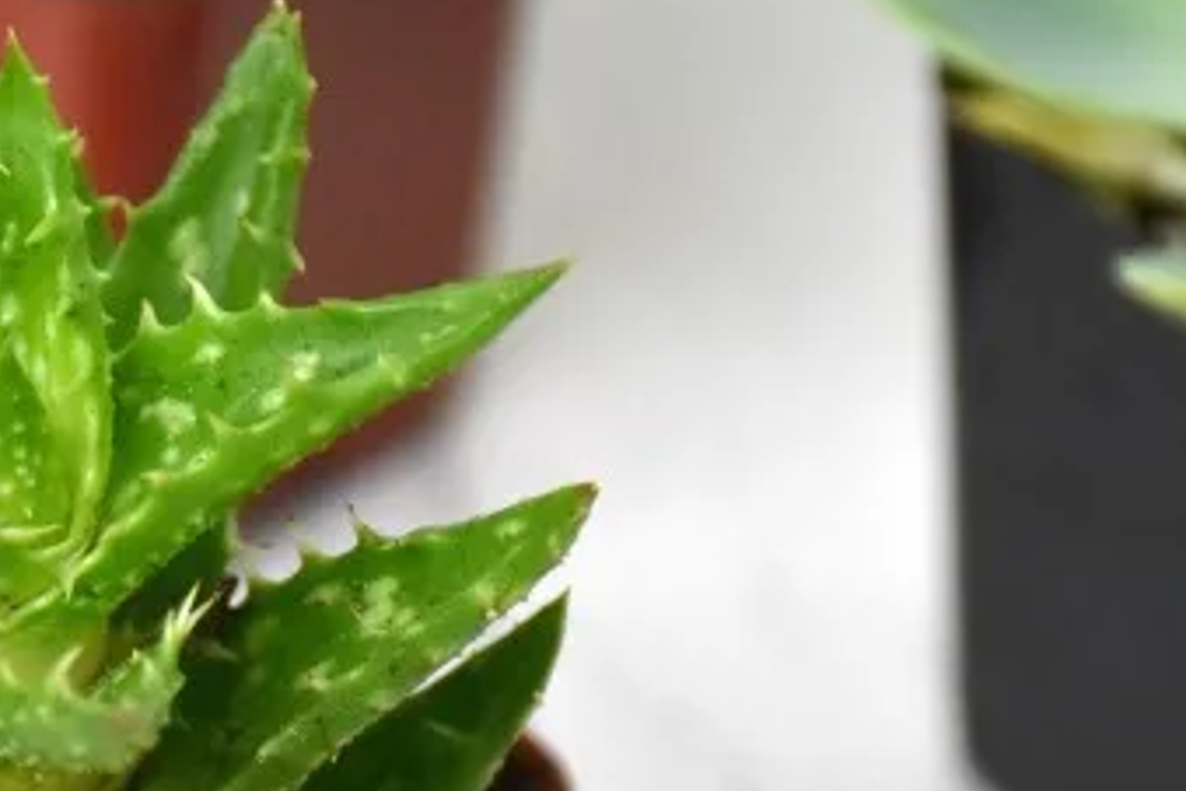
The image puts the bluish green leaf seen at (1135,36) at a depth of forty-one centimetres.
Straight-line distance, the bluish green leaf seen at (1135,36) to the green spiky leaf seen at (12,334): thirteen centimetres.
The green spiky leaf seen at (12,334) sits thirty-one centimetres from the camera.
